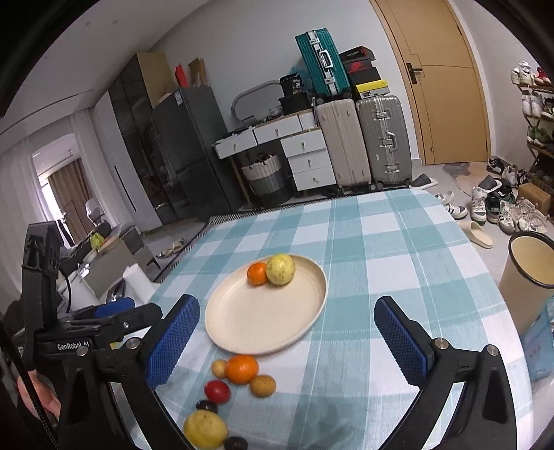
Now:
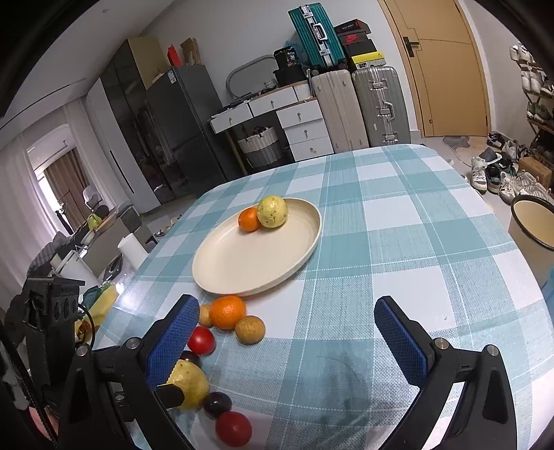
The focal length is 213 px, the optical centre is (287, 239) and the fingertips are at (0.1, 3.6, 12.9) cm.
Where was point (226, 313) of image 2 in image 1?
[241, 371]
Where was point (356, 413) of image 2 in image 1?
out of view
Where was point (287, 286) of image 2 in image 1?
[295, 346]
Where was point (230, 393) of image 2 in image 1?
[246, 436]
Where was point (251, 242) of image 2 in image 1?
[260, 298]
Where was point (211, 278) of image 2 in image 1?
[224, 333]
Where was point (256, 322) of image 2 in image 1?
[269, 381]
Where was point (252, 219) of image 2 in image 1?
[261, 274]
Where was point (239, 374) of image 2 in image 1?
[253, 421]
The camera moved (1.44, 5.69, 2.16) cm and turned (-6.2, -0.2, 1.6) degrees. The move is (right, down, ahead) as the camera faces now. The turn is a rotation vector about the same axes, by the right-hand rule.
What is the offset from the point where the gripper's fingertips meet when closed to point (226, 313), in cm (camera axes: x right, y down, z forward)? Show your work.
Match in image 1: (241, 371)
Lens distortion: too large to triangulate
Depth by eye: about 20.6 cm
Right of the camera: about -6.4 cm
Down from the camera: about 7.7 cm
Offset = (right, down, depth) - fingertips = (-6.4, 7.7, 20.6) - (0.1, 3.6, 12.9) = (-6.5, 4.1, 7.7) cm
Between the fingers? no
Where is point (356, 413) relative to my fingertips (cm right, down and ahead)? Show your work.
Match in image 1: out of view, so can't triangulate
Depth by eye: about 11.5 cm
Right of the camera: about 5.3 cm
Down from the camera: about 13.3 cm
Offset = (right, down, depth) - fingertips = (5.3, 13.3, 11.5) - (0.1, 3.6, 12.9) = (5.2, 9.7, -1.4) cm
Between the fingers? no
